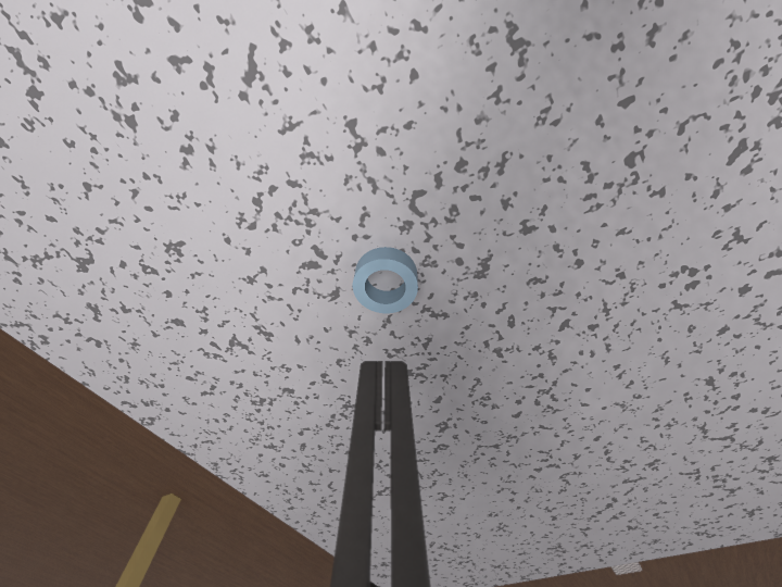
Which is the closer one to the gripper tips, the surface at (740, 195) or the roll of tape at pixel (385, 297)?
roll of tape at pixel (385, 297)
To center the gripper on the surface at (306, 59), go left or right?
left
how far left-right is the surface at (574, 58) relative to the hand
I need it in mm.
right: 111
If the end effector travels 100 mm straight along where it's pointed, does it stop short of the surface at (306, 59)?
yep
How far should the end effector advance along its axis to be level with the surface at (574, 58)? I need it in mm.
160
